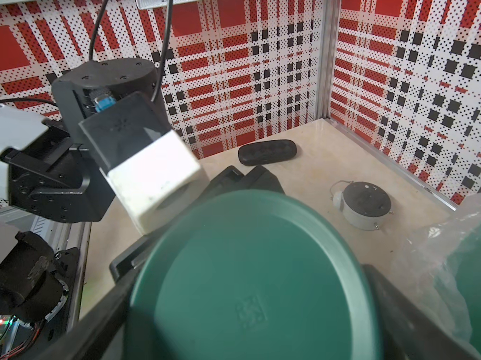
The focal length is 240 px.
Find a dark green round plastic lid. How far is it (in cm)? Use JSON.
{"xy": [252, 292], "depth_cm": 8.0}
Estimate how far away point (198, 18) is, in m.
0.569
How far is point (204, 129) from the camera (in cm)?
73.1
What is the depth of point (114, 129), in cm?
9.4
